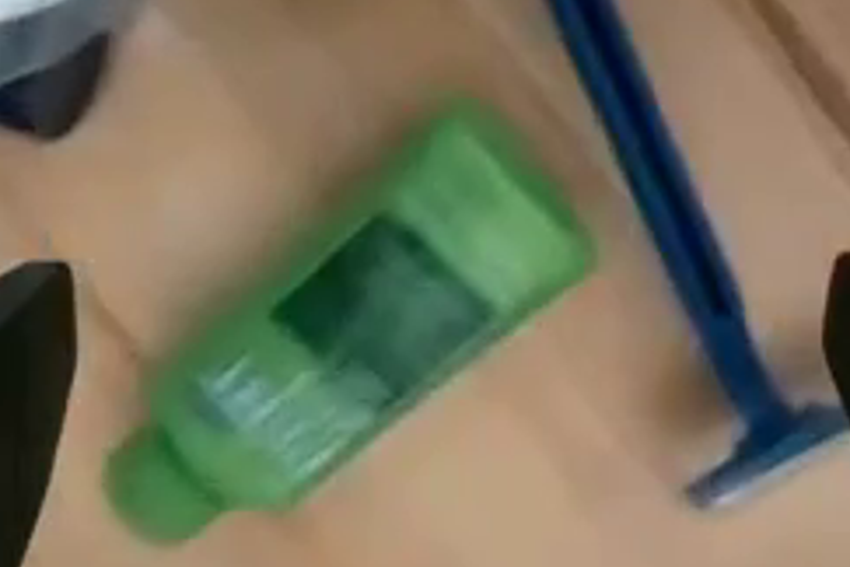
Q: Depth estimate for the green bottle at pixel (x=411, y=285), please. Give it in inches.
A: roughly 7.5 inches
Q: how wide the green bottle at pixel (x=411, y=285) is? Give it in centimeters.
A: roughly 3.4 centimeters
